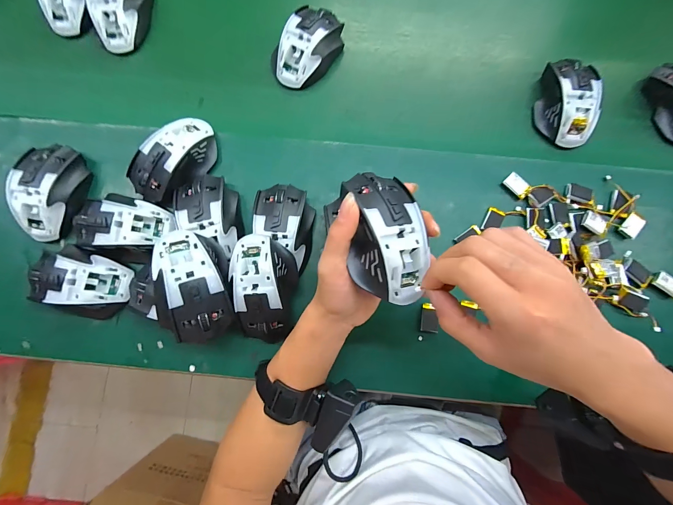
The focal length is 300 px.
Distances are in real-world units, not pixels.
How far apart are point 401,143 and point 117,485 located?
3.489ft

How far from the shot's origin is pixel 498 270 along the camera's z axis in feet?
0.60

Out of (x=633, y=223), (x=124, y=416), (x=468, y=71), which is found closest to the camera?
(x=633, y=223)

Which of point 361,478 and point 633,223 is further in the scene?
point 633,223

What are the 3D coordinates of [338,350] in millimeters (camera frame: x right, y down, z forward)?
(2, 101, 311)

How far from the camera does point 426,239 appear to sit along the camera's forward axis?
0.806 ft

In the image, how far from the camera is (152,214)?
0.36 metres

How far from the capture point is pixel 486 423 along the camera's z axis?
16.78 inches

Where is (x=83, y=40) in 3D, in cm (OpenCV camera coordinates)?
(-35.8, -30.0, 43.0)

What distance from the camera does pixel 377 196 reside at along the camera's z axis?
250 millimetres

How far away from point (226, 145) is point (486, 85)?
363mm

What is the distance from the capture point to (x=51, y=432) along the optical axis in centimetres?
108.5

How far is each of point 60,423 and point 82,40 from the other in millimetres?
1288

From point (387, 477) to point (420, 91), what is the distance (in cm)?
47.6

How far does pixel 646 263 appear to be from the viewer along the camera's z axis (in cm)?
36.9

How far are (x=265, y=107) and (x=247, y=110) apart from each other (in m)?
0.03

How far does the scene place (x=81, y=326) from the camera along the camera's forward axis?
37.0cm

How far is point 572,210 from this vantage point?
1.221 feet

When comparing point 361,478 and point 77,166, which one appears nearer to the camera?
point 361,478

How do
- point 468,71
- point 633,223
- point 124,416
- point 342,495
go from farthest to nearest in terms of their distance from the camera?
point 124,416 → point 468,71 → point 633,223 → point 342,495

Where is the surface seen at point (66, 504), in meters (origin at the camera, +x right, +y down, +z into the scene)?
(-0.927, 0.864, 1.044)

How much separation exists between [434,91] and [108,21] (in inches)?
17.66

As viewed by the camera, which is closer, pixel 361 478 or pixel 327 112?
pixel 361 478
